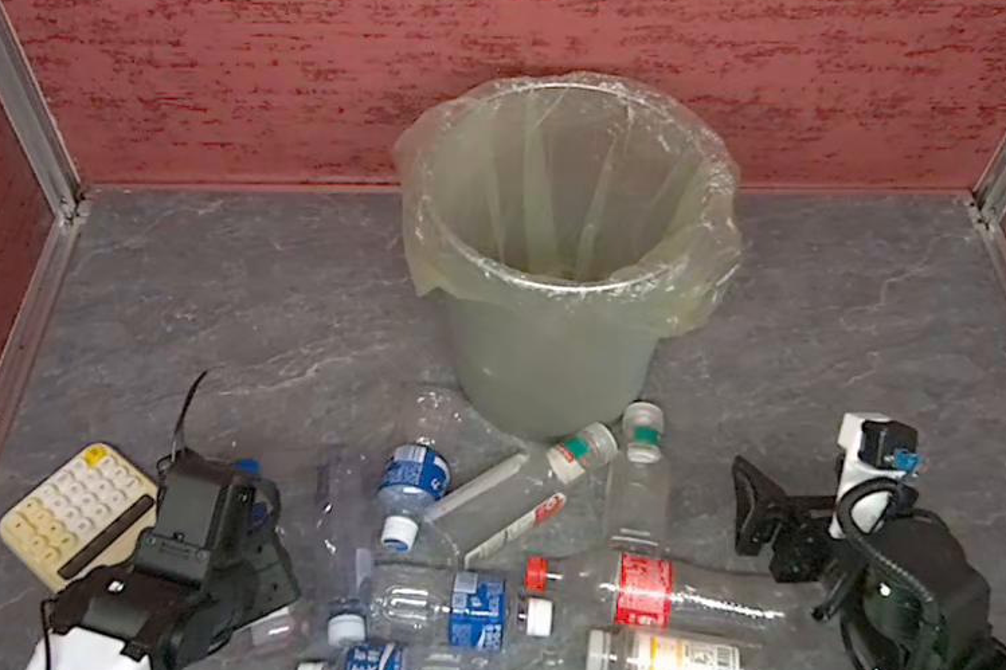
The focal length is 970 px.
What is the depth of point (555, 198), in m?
1.027
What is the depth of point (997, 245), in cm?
124.8
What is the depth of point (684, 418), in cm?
102.9
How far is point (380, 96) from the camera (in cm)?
115.1
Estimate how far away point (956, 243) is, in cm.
119.8
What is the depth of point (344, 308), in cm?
112.6
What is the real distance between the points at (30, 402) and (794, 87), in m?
0.928
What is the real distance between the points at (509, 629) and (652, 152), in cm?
45.5
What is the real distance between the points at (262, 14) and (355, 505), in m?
0.541
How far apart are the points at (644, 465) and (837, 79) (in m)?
0.516
